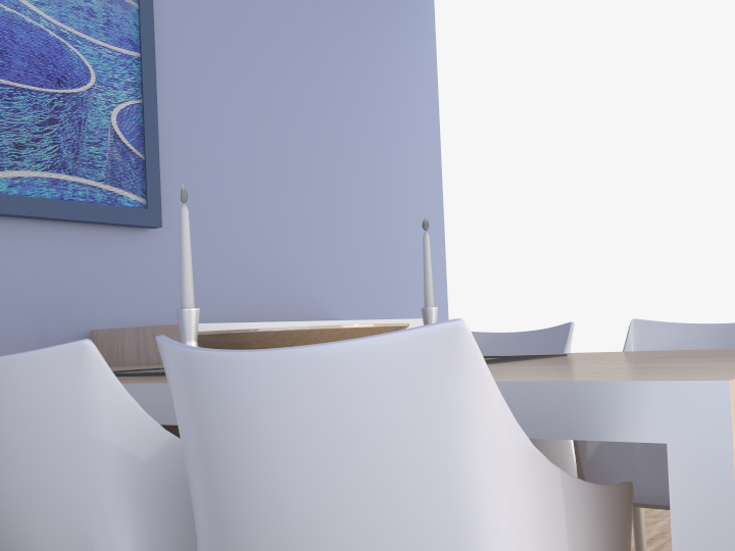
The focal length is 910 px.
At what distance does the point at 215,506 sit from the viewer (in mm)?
1009

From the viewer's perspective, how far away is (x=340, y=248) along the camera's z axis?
162 inches

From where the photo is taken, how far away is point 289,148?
12.8ft

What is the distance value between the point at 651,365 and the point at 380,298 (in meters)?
3.04

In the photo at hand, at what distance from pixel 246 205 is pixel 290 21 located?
2.87 ft

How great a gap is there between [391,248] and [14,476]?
325cm

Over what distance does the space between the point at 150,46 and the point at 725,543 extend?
2823 mm

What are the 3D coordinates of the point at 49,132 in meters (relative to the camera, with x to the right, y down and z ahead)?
(-1.00, -0.45, 2.91)

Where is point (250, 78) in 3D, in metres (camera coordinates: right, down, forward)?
(-0.47, -0.80, 3.74)

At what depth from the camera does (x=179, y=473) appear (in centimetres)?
127

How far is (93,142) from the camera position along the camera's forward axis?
9.97 feet

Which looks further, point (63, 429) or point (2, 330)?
point (2, 330)

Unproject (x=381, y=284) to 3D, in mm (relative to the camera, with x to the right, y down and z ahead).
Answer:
(66, 42, 4323)

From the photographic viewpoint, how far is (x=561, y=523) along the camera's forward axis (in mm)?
935

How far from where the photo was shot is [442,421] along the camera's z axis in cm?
84

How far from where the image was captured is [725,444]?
2.98 feet

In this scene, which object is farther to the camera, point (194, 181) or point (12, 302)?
point (194, 181)

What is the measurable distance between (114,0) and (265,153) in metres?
0.88

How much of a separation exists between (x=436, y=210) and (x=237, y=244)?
4.76 feet

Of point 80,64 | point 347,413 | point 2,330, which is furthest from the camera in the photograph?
point 80,64

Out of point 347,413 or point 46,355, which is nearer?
point 347,413

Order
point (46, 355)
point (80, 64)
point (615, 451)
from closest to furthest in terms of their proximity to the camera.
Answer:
point (46, 355) → point (615, 451) → point (80, 64)

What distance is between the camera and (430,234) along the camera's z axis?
4.68 metres
